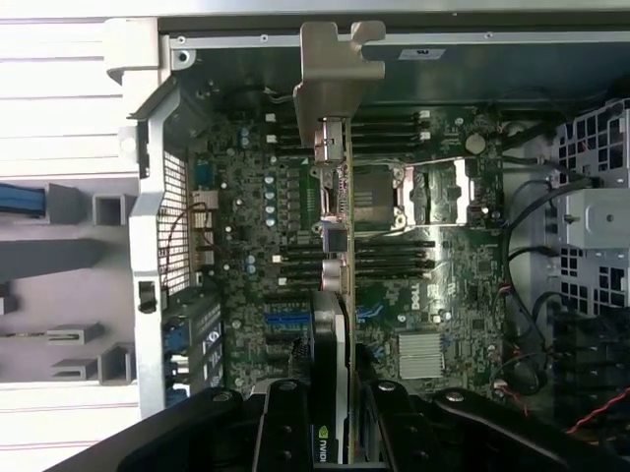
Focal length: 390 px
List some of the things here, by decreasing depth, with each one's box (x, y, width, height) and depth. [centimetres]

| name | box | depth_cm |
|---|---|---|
| black cable | [500, 116, 66, 35] | 39.9 |
| black cable | [509, 246, 50, 16] | 39.6 |
| black cable | [508, 360, 35, 36] | 38.9 |
| green motherboard | [191, 107, 313, 287] | 38.7 |
| black cable | [501, 155, 84, 27] | 37.6 |
| black cable | [532, 291, 35, 32] | 37.4 |
| black cable | [490, 86, 85, 36] | 35.7 |
| black cable | [220, 84, 45, 25] | 34.4 |
| black cable | [501, 178, 91, 173] | 33.2 |

